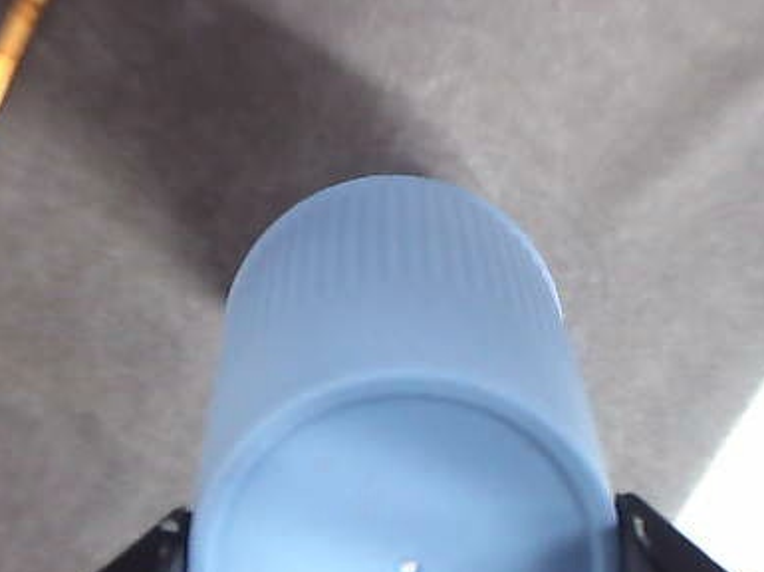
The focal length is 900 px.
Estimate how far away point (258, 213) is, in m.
0.286
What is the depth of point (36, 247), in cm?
28.4
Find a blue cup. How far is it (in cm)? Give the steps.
Pixel: (403, 537)
Edge pixels: (203, 471), (604, 471)
Size in pixels = 604 − 203 = 401 px
Physical size ≈ 5.0 cm
Distance from the camera = focal length × physical size ÷ size in pixels = 900 × 5.0 ÷ 401 = 11.2 cm
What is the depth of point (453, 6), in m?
0.275
